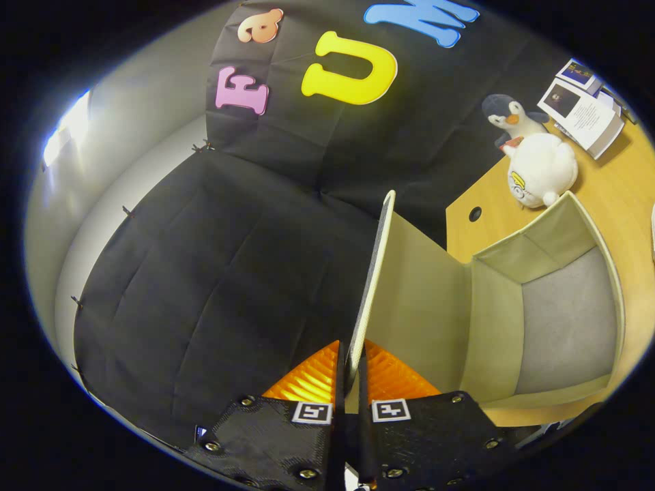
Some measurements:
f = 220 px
Q1. Guess how far the penguin toy at pixel (512,120) is from the lens. [cm] A rough figure will do. Digits only.
A1. 28

Q2. In the actual world, the spot at (238,134) is how far from the box at pixel (495,320)? [cm] A rough figure will do. Digits only.
A2. 126

Q3. What distance separates the spot at (495,166) from the camera? [cm] A rough figure will do. Digits only.
A3. 54

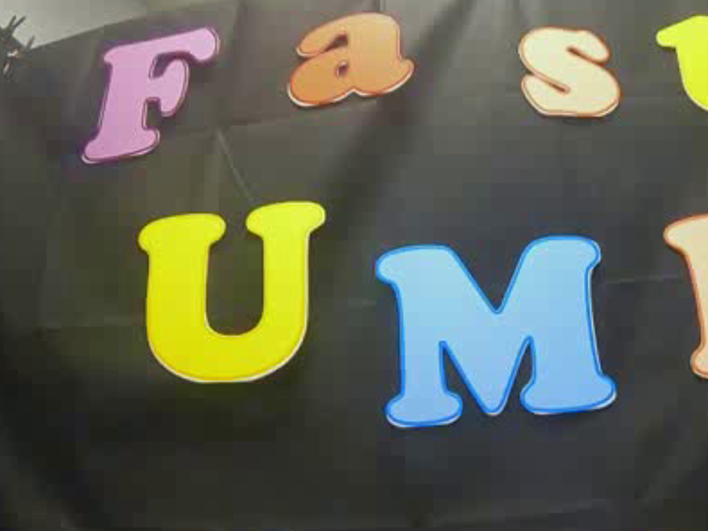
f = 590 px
Q4. Guess how far the spot at (189,295) is from the lens. [cm] A rough figure will do. Digits only.
A4. 100

Q5. In the actual world, the spot at (578,135) is how far from the spot at (189,295)? [cm] A rough figure will do. Digits only.
A5. 75

Q6. What distance separates the spot at (147,322) from the camera? [cm] A rough figure will do. Digits only.
A6. 99

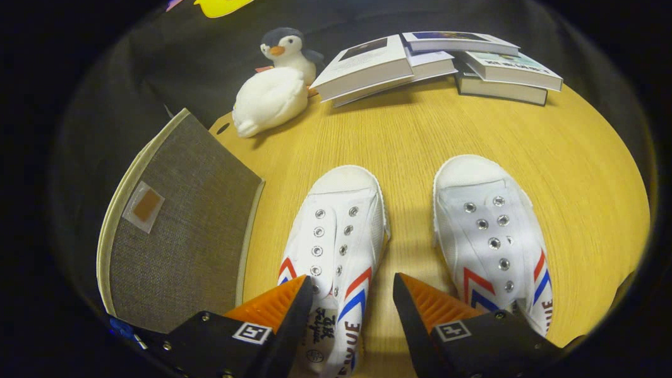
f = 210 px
Q7. Guess how far the grey fabric storage box at pixel (186,234) is from the lens. [cm] A rough figure will do. Digits only.
A7. 16

Q8. In the actual world, the plush penguin at pixel (278,82) is how far from the wooden table at pixel (410,133)? [cm] A rough figure will do. Digits only.
A8. 27

Q9. What distance separates the wooden table at pixel (410,133) from the camera? [cm] A rough figure will do. Digits only.
A9. 26

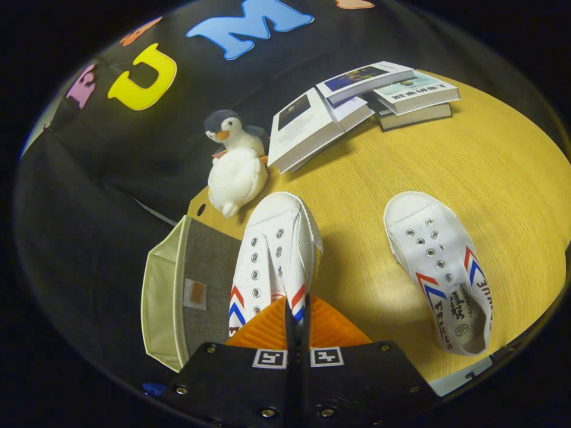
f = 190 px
Q10. Guess how far the grey fabric storage box at pixel (182,285) is from the lens. [cm] A rough figure will do. Digits only.
A10. 19

Q11. In the actual world, the white canvas shoe at pixel (274,249) is how far from the spot at (204,351)? [cm] A rough figure will do. Digits only.
A11. 11

Q12. What distance separates the spot at (204,351) from the camera? [cm] A rough figure will do. Digits only.
A12. 6

